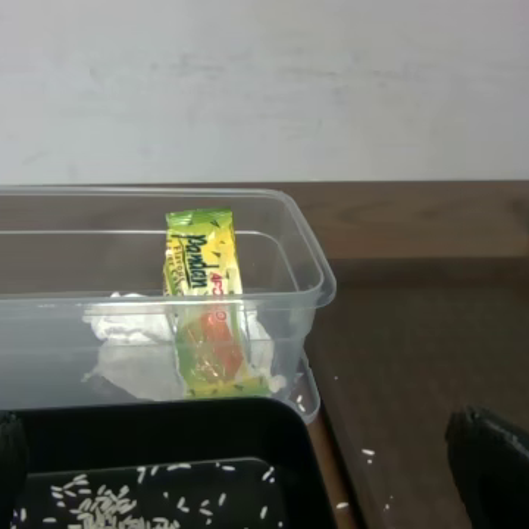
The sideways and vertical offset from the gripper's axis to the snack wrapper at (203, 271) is 0.020 metres to the left and 0.070 metres down.
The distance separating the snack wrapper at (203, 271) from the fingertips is 0.223 metres.
